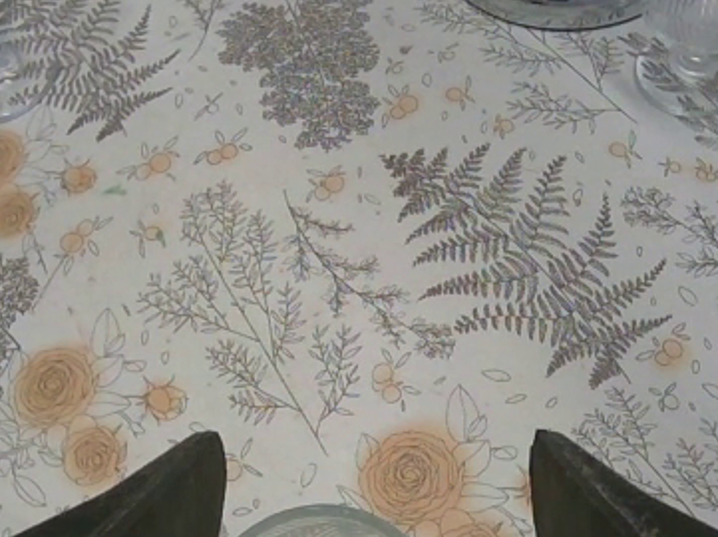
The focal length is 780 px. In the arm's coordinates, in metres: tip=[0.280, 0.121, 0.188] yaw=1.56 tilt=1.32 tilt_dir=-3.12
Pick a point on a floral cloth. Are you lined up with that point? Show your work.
Floral cloth: at (353, 223)
Where the gripper would land if lowered straight down: (400, 524)
Gap right in the picture ≈ -0.031 m
Gap up in the picture ≈ 0.171 m
Picture right, in the arm's axes = (cos(yaw), sin(yaw)) = (cos(1.56), sin(1.56)) = (0.011, 1.000)
Picture up, in the arm's axes = (-sin(yaw), cos(yaw)) = (-1.000, 0.011)
Move = gap right · picture right + gap up · picture up = -0.031 · (0.011, 1.000) + 0.171 · (-1.000, 0.011) = (-0.171, -0.029) m
Goal = tip + move = (0.280, 0.121) + (-0.171, -0.029) = (0.109, 0.092) m
Distance to move = √((-0.171)² + (-0.029)²) = 0.173 m
Lined up (within 0.02 m)? 0.173 ≥ 0.02, so no
